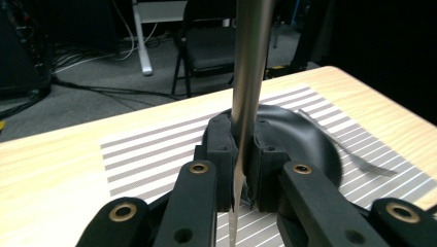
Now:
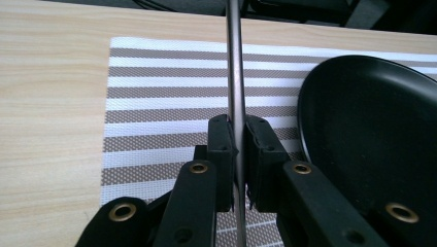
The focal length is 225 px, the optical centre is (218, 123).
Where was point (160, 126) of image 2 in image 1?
[137, 176]
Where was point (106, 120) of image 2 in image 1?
[109, 181]
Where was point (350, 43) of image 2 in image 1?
hidden
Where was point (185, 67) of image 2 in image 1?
[144, 142]
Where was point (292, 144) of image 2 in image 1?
hidden
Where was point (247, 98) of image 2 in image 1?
[182, 147]
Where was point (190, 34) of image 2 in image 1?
[143, 122]
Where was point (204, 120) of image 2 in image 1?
[160, 166]
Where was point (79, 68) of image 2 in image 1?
[88, 160]
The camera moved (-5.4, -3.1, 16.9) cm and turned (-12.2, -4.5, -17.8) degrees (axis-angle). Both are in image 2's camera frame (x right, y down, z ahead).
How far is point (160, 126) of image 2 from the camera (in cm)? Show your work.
Match in image 1: (137, 176)
Lens distortion: small
Without the rotation = (137, 176) rotated by (12.2, 4.5, 17.8) degrees = (153, 104)
Shift in y = 104 - 126 = -22 px
Pixels from centre = 104 - 123 = -19 px
Depth = (focal length * move down - pixels from centre * move ahead) / shift = (225 * (-3.1) - (-19) * 16.9) / (-22) = (-697.5 - (-321.1)) / (-22) = -376.4 / (-22) = 17.1 cm
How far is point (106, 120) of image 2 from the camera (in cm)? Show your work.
Match in image 1: (109, 181)
Lens distortion: small
Without the rotation = (109, 181) rotated by (12.2, 4.5, 17.8) degrees = (127, 100)
Shift in x = 127 - 106 = 21 px
Pixels from centre = 127 - 218 = -91 px
Depth = (focal length * move right - pixels from centre * move ahead) / shift = (225 * (-5.4) - (-91) * 16.9) / 21 = (-1215 - (-1537.9)) / 21 = 322.9 / 21 = 15.4 cm
